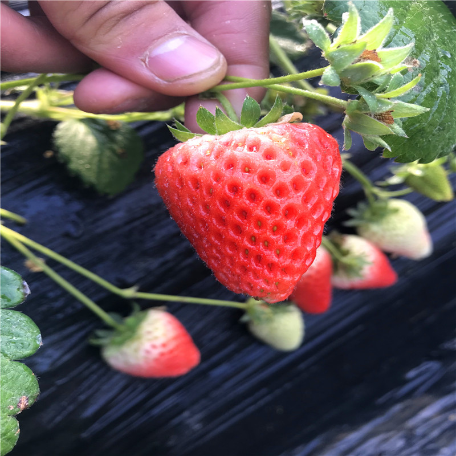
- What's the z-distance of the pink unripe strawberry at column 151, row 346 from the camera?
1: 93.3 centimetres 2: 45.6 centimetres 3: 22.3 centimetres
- 3: 22.3 centimetres
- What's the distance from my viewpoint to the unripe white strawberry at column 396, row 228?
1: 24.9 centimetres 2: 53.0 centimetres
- 1: 24.9 centimetres
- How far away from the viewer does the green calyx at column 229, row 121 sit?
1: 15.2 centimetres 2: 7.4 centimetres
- 1: 15.2 centimetres
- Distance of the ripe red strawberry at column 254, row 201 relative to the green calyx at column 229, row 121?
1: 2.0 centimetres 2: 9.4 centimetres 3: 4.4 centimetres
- 1: 2.0 centimetres
